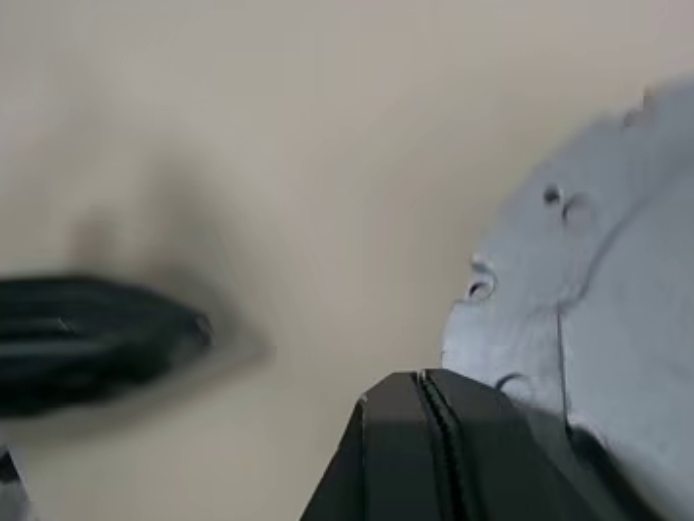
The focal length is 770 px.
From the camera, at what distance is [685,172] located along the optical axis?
0.329 feet

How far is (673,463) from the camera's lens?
81 mm

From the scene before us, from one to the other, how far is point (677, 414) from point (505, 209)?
0.124 feet

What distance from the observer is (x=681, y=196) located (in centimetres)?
9.8

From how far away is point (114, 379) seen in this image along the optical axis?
0.546 ft

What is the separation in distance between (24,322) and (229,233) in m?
0.058

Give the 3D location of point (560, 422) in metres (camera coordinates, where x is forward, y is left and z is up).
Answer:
(0.090, -0.025, -0.019)

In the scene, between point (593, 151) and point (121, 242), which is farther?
point (121, 242)

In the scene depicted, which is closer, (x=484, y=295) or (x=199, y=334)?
(x=484, y=295)

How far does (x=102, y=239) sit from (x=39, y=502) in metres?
0.077

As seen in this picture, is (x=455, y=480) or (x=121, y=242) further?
(x=121, y=242)

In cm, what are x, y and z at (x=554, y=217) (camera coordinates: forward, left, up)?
(10.5, -2.8, 0.6)

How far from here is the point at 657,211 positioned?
98 millimetres

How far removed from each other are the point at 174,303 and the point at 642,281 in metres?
0.104

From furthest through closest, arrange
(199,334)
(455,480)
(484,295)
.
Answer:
1. (199,334)
2. (484,295)
3. (455,480)

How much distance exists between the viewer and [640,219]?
0.099 m

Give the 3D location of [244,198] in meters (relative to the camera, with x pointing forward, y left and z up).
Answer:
(0.207, 0.027, 0.016)

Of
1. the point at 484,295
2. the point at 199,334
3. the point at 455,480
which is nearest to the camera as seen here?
the point at 455,480

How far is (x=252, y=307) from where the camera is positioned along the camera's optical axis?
18.4 centimetres

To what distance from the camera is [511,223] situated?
10.8cm

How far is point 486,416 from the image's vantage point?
85 millimetres

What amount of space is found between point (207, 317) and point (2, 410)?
0.051 metres
